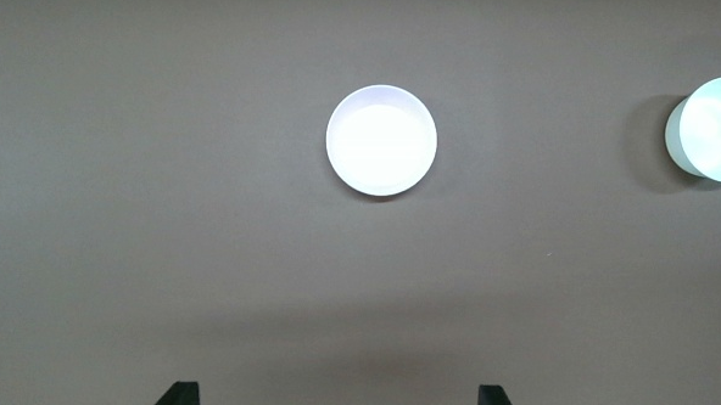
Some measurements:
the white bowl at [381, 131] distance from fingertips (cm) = 41.3
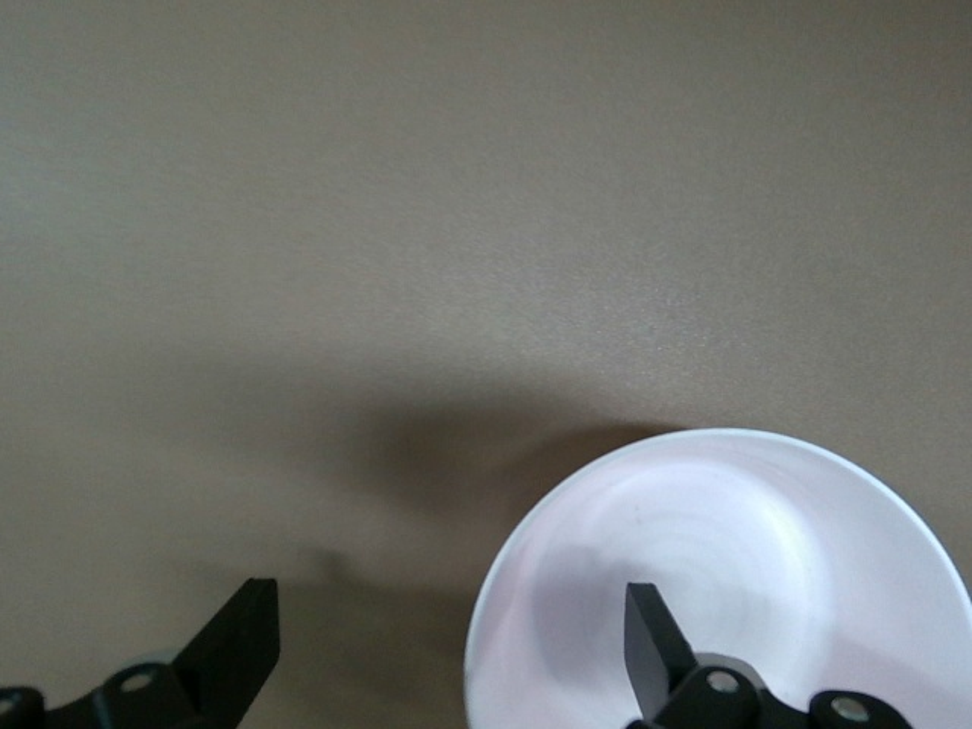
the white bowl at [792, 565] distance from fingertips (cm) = 10.1
